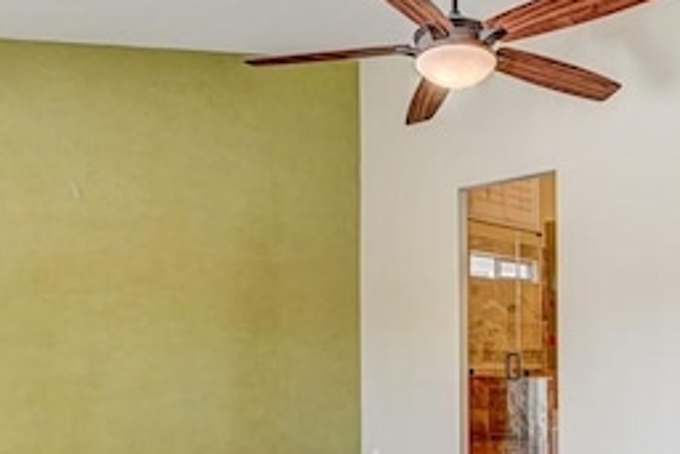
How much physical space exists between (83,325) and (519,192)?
452 centimetres

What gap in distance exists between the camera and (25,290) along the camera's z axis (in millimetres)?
4713

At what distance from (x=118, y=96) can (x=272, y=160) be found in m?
1.12

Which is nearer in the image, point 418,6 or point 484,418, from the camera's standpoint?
point 418,6

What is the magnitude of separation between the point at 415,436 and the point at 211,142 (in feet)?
8.35

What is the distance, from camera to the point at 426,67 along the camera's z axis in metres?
3.17

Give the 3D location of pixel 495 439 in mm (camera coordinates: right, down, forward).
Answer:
(1340, 1824, 6294)

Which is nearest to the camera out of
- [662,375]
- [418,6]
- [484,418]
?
[418,6]

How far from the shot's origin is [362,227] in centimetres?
628

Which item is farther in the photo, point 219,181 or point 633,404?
point 219,181

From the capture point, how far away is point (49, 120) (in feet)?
16.1

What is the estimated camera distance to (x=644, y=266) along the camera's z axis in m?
4.32

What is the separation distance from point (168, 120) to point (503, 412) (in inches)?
139

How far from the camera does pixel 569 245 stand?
473 cm

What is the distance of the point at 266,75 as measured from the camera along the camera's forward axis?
586 cm

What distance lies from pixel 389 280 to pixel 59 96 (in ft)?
8.28

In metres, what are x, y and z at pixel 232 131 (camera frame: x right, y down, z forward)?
(-0.69, -0.63, 5.65)

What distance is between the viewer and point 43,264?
15.7ft

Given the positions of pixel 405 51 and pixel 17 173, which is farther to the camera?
pixel 17 173

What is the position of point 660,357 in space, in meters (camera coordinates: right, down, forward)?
(1.86, 0.75, 4.17)

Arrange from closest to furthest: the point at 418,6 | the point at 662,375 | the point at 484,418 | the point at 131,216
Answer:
the point at 418,6 → the point at 662,375 → the point at 131,216 → the point at 484,418

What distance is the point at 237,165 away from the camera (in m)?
5.64

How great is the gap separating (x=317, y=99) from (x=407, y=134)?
2.41ft
